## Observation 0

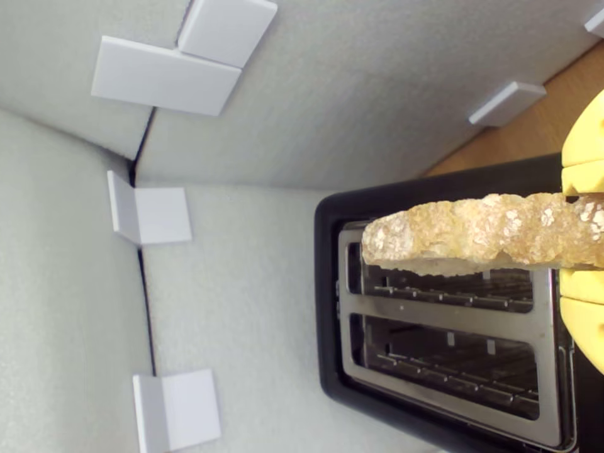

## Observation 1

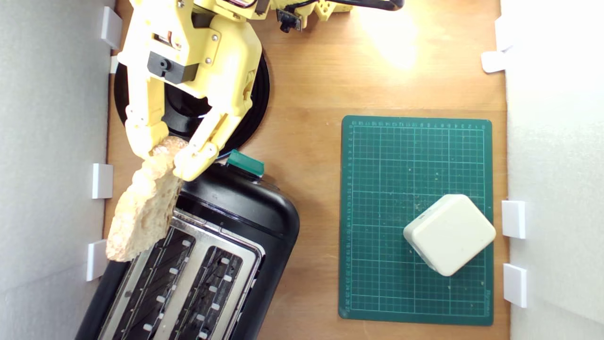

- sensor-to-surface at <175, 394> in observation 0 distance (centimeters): 53.0
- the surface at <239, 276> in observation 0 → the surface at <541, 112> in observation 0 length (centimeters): 48.5
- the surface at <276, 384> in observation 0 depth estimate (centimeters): 59.3
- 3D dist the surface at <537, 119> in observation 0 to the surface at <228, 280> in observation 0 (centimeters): 49.4
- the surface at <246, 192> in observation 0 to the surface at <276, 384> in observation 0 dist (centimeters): 27.9
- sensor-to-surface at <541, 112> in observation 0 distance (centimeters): 66.6
